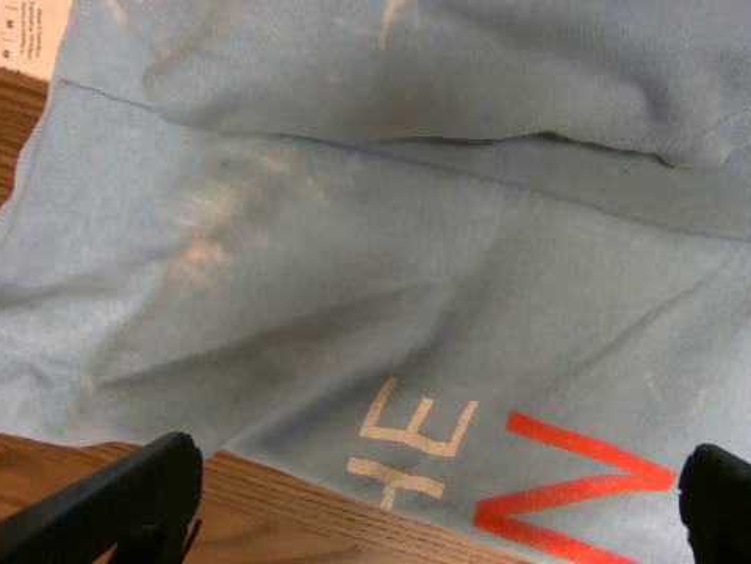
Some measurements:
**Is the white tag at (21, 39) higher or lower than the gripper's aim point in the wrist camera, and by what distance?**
71 millimetres up

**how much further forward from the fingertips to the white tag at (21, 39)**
98 millimetres

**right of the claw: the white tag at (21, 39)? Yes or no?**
No

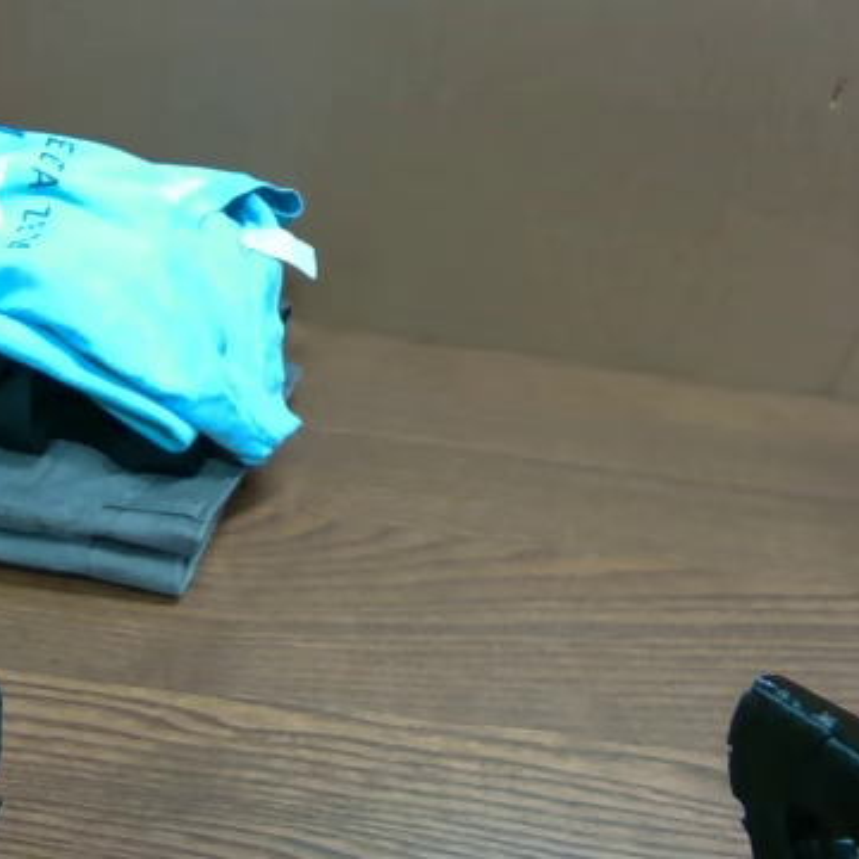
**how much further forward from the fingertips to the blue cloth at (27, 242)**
278 millimetres

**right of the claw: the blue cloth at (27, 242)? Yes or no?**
No

